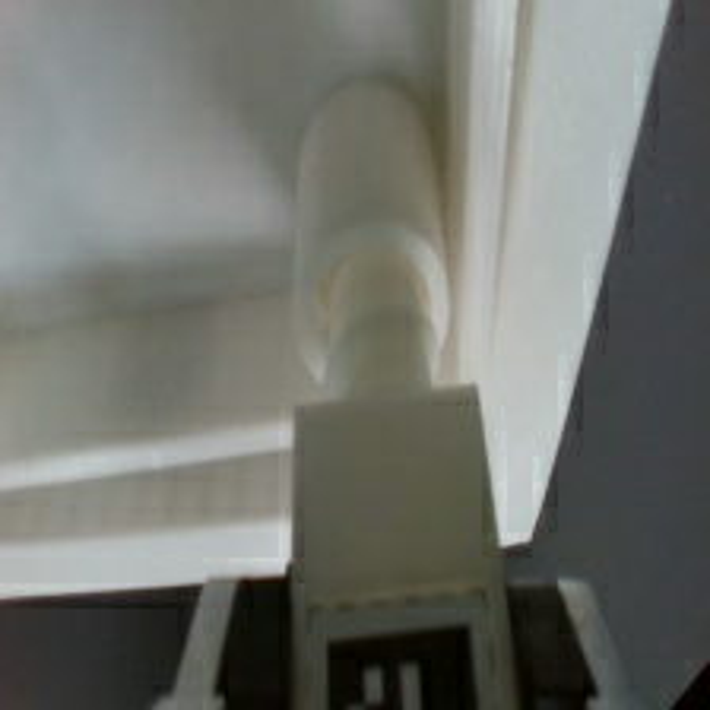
In this image, the depth of the spot at (657, 324) is roughly 15.6 centimetres.
Of the spot at (115, 83) and the spot at (410, 445), the one farther from the camera is the spot at (115, 83).
The straight-line distance between the spot at (419, 613) and the spot at (410, 445) is 1.4 centimetres.
From where the picture was taken, the spot at (347, 616) is about 7.2 centimetres away.
The distance from the camera to the spot at (537, 331) is 11.2 centimetres.
Of the pair the spot at (321, 103) and the spot at (419, 613), the one farther out is the spot at (321, 103).
